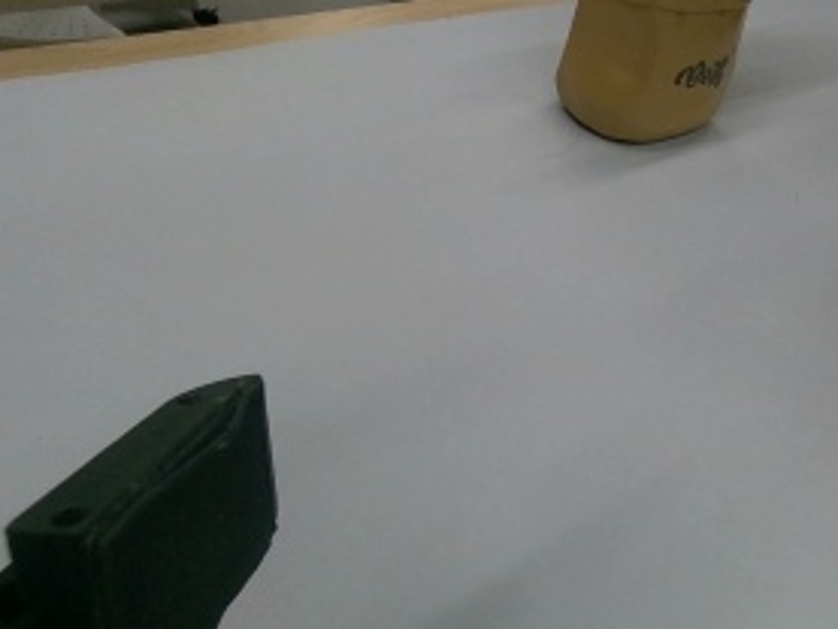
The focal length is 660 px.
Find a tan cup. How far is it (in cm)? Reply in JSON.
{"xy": [648, 55], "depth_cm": 28.4}
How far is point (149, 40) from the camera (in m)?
0.399
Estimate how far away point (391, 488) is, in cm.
16.9
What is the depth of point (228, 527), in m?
0.078
